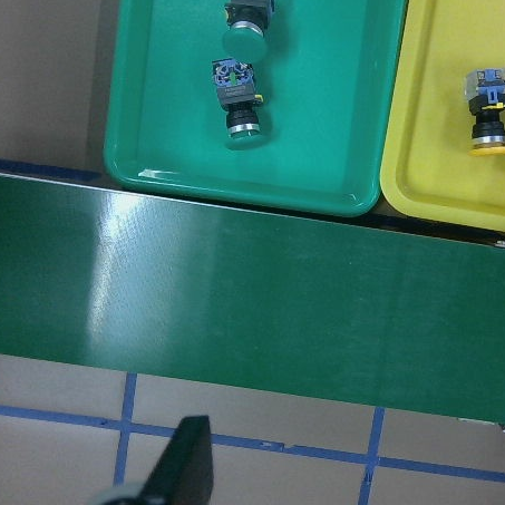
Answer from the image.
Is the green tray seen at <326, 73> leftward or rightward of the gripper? left
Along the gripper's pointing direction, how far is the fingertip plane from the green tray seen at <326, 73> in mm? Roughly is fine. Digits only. 353
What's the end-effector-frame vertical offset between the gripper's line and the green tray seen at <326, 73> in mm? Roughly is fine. 176 up
